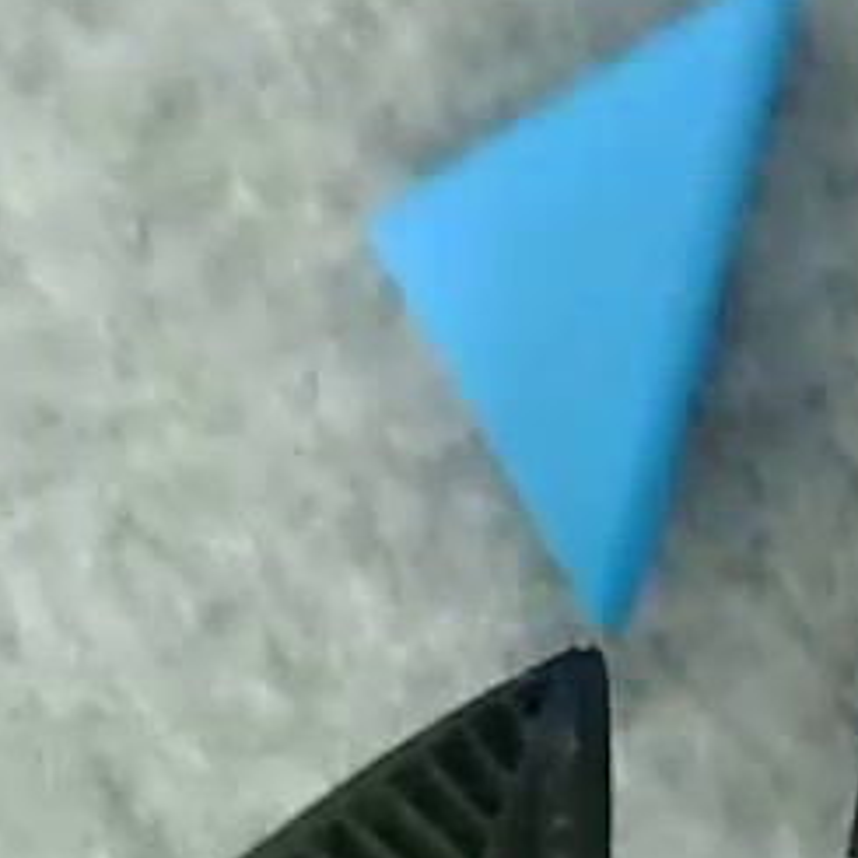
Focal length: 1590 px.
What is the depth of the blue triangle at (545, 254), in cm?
11.1
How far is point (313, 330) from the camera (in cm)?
12.1
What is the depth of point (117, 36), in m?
0.12
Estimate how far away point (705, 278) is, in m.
0.11
